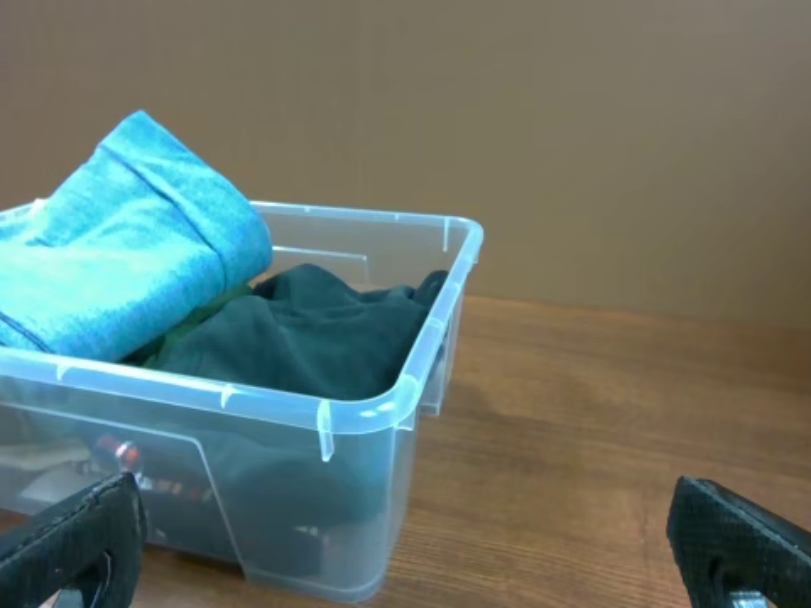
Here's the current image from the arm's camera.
The distance separating the container @ (269, 466) from the fingertips is 163 mm.
